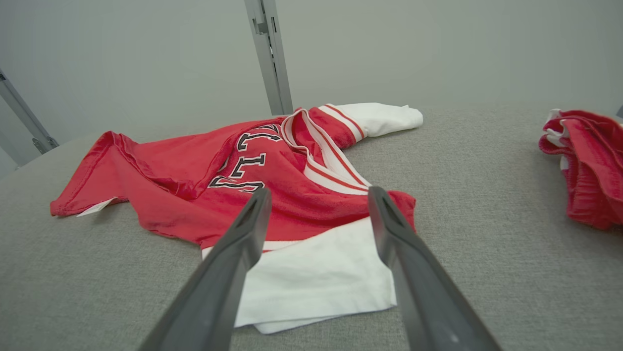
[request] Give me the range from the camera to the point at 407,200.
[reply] Around 18.6 cm
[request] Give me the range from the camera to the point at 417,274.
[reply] Around 6.8 cm
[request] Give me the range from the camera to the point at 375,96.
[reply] Around 69.2 cm
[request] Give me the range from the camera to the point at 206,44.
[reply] Around 67.0 cm
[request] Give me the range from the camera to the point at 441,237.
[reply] Around 19.3 cm
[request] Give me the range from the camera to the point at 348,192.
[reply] Around 21.0 cm
